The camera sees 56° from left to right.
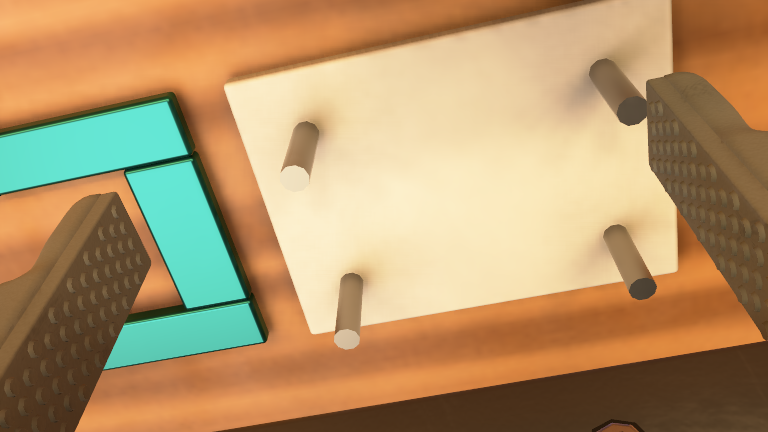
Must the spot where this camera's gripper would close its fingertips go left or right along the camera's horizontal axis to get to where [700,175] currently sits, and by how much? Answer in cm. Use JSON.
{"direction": "right", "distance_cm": 5.3}

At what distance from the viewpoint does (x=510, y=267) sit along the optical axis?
29.9 cm

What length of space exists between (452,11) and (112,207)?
0.15m

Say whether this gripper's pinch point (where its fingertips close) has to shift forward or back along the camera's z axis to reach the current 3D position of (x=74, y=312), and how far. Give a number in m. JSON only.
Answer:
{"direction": "back", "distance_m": 0.025}

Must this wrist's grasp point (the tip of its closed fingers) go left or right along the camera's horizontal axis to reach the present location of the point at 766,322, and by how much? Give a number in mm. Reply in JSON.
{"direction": "right", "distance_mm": 56}

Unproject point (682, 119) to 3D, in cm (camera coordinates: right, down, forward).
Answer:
(5.2, -1.7, 12.4)

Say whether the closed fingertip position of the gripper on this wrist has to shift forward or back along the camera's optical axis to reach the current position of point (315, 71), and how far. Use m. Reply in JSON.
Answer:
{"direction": "forward", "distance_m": 0.104}

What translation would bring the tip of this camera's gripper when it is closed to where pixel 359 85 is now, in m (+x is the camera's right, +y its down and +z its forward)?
(-0.008, -0.039, 0.107)

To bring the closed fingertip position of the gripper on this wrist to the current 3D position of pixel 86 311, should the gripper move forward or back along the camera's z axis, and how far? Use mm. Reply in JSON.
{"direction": "back", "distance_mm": 20}

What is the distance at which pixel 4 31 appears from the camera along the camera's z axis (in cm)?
25.9

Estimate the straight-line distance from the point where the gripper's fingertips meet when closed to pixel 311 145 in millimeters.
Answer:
104

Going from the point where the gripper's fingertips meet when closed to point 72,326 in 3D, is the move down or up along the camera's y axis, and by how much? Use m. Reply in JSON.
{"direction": "down", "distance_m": 0.028}

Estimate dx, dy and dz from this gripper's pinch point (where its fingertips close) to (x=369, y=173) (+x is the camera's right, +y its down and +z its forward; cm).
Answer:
(-0.5, -0.8, 12.5)

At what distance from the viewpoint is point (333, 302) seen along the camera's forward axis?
0.31m

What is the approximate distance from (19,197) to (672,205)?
0.26 m

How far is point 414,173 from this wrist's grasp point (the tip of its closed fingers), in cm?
12.5

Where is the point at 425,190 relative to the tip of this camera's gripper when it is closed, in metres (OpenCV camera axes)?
(0.017, -0.002, 0.128)

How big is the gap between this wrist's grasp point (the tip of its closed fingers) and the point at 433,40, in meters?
0.11

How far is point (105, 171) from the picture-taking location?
278mm

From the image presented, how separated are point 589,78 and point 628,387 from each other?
212 millimetres
